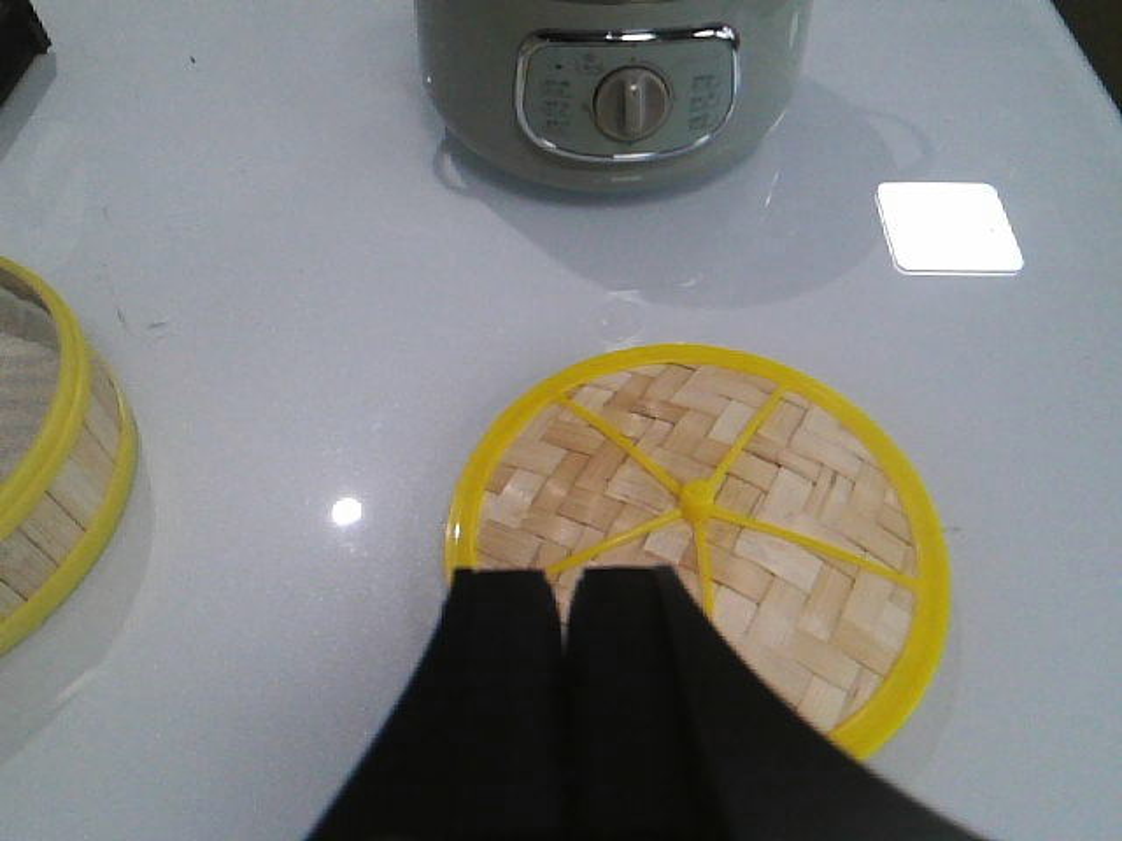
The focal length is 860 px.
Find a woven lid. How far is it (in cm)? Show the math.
Position in the image: (710, 463)
Edges: (505, 413), (945, 618)
Apparent span = sqrt((945 - 505)^2 + (618 - 413)^2) = 485 px
Real span ≈ 21.6 cm
Distance from the camera = focal length * real span / apparent span = 860 * 21.6 / 485 = 38.3 cm
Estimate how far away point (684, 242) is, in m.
0.531
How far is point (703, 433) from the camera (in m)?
0.403
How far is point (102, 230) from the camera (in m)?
0.541
